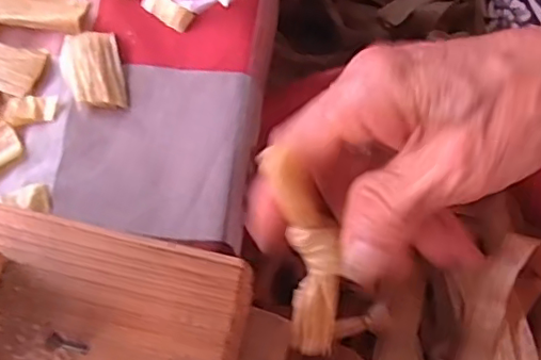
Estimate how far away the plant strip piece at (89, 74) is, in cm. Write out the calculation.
Endpoints: (93, 32), (93, 107)
Physical size ≈ 3.3 cm
Apparent size = 107 - 32 = 75 px
Focal length ≈ 630 px
Distance from the camera = focal length * physical size / apparent size = 630 * 3.3 / 75 = 27.7 cm
